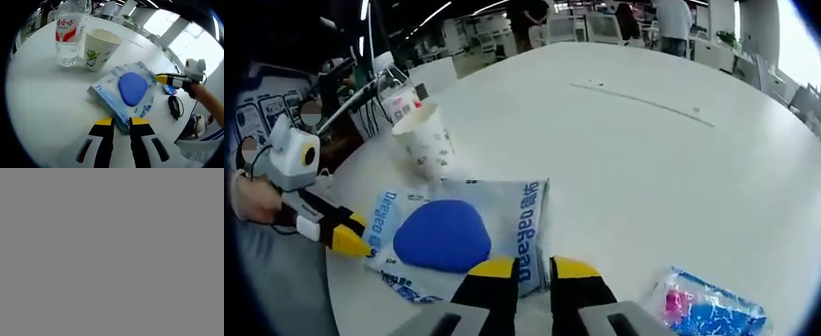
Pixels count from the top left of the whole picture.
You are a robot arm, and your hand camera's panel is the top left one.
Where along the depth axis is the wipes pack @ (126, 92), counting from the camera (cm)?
The estimated depth of the wipes pack @ (126, 92) from the camera is 15.6cm.

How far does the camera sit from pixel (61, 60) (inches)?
Pixel (61, 60) lies at roughly 4.5in from the camera.

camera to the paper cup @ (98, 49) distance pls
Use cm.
The paper cup @ (98, 49) lies at roughly 11.0cm from the camera.

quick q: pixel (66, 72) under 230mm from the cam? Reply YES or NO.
YES

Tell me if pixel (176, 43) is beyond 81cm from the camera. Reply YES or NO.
YES

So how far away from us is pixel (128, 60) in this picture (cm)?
In camera coordinates, pixel (128, 60) has a depth of 25.7cm.

